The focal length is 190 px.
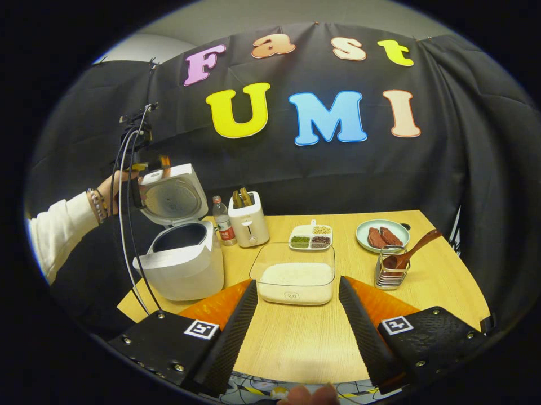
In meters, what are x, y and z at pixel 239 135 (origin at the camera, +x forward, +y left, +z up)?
(0.801, 0.154, 0.361)

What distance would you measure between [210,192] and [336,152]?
2.229 ft

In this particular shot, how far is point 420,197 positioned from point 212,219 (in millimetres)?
1119

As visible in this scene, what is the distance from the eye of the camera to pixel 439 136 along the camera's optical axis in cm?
54.4

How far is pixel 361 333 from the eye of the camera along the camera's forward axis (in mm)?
67

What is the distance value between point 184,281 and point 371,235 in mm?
607

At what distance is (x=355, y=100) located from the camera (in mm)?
642

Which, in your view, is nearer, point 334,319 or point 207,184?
point 334,319

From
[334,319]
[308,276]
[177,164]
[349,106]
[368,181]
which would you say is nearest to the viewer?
[334,319]

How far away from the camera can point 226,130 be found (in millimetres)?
795

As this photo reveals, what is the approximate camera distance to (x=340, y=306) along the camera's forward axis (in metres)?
0.34

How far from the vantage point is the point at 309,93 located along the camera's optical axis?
674mm

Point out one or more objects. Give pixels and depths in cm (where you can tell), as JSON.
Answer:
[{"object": "wooden table", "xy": [439, 276], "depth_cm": 29.4}, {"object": "wire chopstick holder", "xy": [391, 272]}, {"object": "rice cooker", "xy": [181, 267], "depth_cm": 35.5}, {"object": "wooden spoon", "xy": [412, 251], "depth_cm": 30.4}]

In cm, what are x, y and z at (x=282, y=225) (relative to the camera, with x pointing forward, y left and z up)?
(79.0, -5.2, -11.4)

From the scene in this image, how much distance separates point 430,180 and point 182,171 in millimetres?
1068

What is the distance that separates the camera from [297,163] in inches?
32.51

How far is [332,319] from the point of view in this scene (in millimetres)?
308
